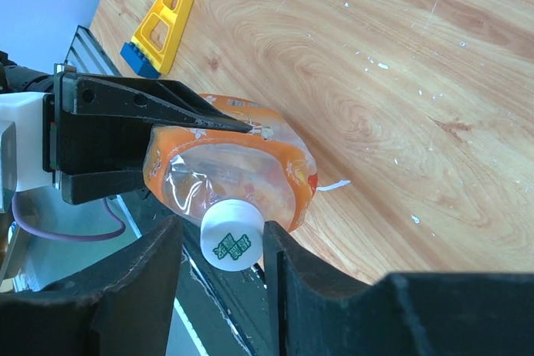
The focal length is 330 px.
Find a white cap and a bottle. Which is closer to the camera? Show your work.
White cap: pixel (231, 222), depth ≈ 14.5 cm
Bottle: pixel (234, 179), depth ≈ 17.4 cm
Depths: 14.5 < 17.4
Closer to the camera: white cap
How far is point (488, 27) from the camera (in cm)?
22.4
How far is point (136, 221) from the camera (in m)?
0.47
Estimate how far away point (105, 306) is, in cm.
6.6
